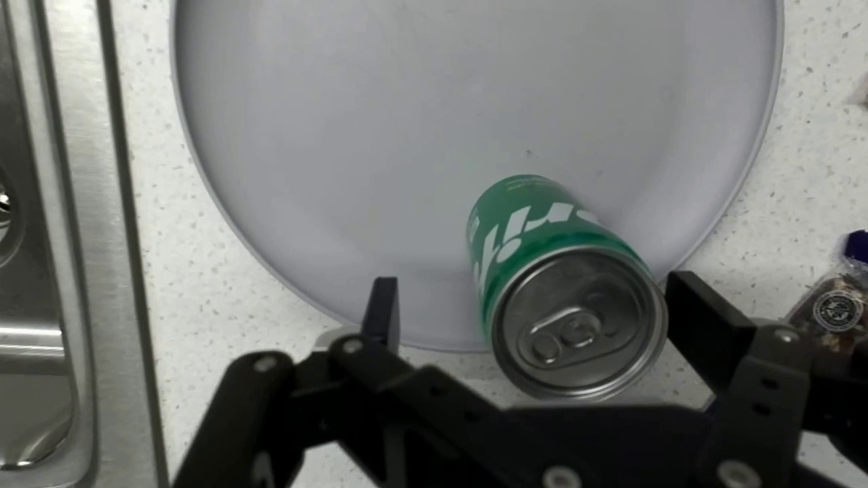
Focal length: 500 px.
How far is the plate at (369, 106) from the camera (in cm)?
23.8
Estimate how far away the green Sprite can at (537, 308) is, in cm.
15.9
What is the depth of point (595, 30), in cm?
22.7
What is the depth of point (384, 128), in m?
0.24
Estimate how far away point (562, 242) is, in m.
0.16
